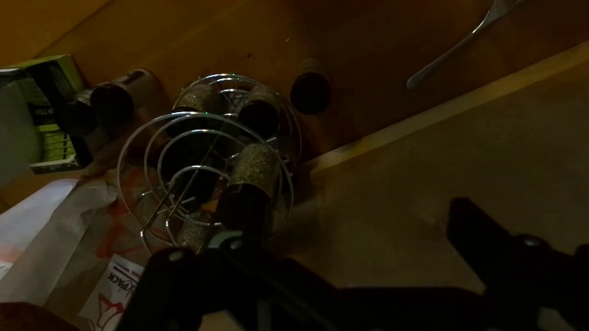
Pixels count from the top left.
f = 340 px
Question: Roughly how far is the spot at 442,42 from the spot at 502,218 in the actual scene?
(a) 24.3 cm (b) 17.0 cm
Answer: (a)

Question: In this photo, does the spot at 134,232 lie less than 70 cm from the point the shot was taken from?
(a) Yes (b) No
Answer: (a)

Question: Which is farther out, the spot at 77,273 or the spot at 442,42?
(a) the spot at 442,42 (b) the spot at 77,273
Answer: (a)

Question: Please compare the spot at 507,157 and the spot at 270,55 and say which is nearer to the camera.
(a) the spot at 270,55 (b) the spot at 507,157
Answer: (b)

